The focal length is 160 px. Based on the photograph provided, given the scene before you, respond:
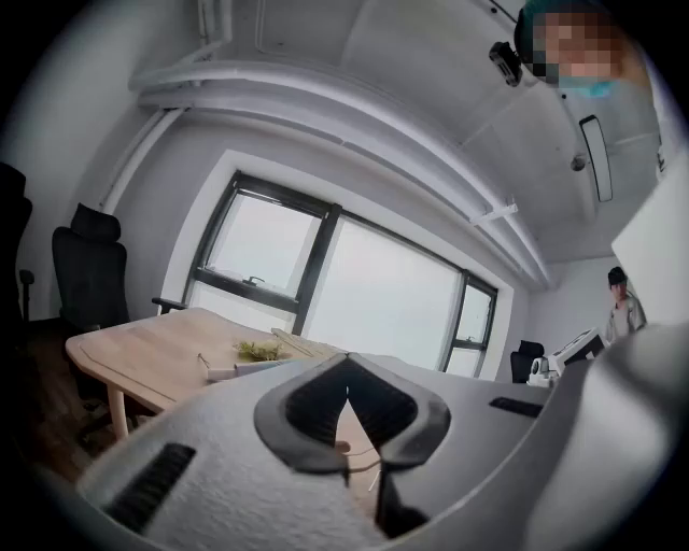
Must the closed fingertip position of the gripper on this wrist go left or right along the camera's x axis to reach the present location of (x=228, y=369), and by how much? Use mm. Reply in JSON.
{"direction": "left", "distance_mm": 339}

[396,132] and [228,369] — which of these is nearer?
[228,369]

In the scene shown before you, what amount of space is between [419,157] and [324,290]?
4.003 feet

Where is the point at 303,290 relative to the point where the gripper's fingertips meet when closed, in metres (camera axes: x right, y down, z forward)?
(-0.327, 0.072, 1.113)

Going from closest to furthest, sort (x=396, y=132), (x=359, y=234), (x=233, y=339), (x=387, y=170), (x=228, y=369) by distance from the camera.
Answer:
(x=228, y=369) < (x=233, y=339) < (x=396, y=132) < (x=387, y=170) < (x=359, y=234)

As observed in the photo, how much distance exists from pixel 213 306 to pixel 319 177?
1278 millimetres

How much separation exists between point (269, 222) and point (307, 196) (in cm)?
39.0

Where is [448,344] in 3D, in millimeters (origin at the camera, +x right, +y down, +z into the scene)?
(1244, 856, 1668)

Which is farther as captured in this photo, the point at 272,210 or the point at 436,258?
the point at 436,258

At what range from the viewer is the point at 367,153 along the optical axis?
0.969 m

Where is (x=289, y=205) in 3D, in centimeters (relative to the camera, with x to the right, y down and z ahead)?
(-46.2, -57.4, 125.9)

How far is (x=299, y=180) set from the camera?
1125 millimetres

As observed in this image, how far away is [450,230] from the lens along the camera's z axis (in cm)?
137.3

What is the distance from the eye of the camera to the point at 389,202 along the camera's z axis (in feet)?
3.885

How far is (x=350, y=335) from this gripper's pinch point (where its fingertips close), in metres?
1.382

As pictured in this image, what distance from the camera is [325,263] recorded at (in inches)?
54.09

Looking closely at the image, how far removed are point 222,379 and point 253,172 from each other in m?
1.447

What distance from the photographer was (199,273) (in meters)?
1.024

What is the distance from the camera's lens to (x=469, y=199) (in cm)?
104.3

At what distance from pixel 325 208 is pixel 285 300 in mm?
840

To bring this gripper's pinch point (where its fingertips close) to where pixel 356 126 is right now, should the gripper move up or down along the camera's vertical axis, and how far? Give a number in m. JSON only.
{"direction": "up", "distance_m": 0.938}

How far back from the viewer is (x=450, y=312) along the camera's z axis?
69.90 inches

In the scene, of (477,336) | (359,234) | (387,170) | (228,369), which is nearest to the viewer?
(228,369)

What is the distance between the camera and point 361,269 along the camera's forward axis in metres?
1.469

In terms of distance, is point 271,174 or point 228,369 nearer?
point 228,369

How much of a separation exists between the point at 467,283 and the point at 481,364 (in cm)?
135.9

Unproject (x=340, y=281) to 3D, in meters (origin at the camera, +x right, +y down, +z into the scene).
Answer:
(-0.034, 0.067, 1.407)
